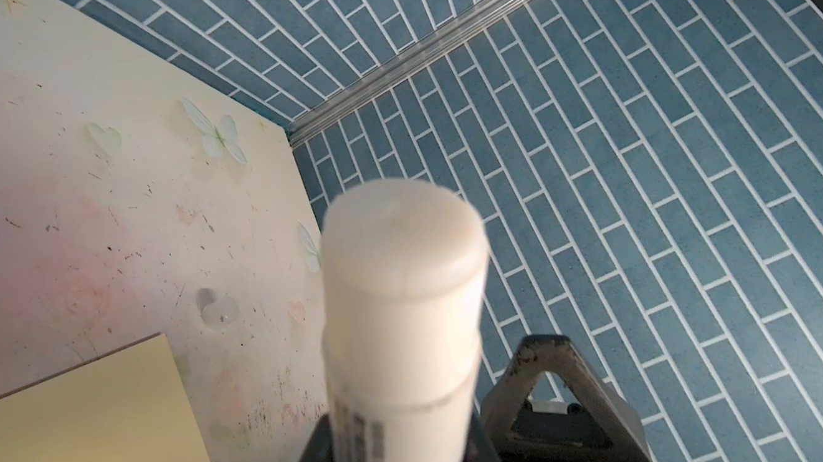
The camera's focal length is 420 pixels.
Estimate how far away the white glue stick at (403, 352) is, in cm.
6.2
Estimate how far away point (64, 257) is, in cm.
31.3
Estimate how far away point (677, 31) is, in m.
0.669
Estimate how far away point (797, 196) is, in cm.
58.6
